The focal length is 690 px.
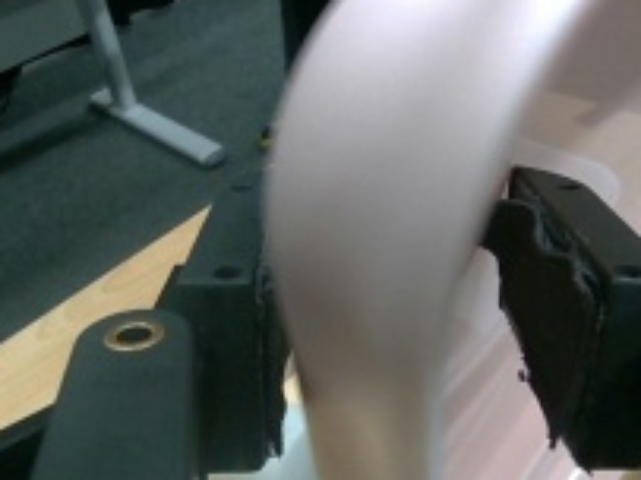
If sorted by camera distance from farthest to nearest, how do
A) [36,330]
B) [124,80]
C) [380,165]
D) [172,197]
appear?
[124,80]
[172,197]
[36,330]
[380,165]

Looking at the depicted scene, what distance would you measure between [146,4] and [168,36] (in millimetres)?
168

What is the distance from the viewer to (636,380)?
80mm

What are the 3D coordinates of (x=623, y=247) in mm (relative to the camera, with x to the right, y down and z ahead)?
(38, 1, 84)

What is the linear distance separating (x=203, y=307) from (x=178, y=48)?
2.203m

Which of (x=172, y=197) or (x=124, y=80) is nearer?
(x=172, y=197)

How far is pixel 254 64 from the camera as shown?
203.0 cm

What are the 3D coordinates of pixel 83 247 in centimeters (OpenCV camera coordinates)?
(-51.0, 1.7, 150.6)

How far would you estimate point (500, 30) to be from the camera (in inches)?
3.14

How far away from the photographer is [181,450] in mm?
61

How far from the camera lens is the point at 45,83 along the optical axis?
2069mm

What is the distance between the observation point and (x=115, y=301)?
0.440 metres

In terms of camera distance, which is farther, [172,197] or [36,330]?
[172,197]

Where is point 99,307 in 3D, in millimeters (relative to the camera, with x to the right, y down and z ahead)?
(-139, 43, 438)

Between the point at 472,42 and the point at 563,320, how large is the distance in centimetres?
3.6

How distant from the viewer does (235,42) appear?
2148 millimetres

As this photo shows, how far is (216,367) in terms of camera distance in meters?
0.084

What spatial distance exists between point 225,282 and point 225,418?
0.017m

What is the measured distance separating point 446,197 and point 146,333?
3.8cm

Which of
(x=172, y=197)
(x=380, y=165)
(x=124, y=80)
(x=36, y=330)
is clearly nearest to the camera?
(x=380, y=165)

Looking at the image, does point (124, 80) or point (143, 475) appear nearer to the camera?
point (143, 475)

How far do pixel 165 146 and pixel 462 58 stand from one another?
1.740 meters

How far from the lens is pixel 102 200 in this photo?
5.330 feet
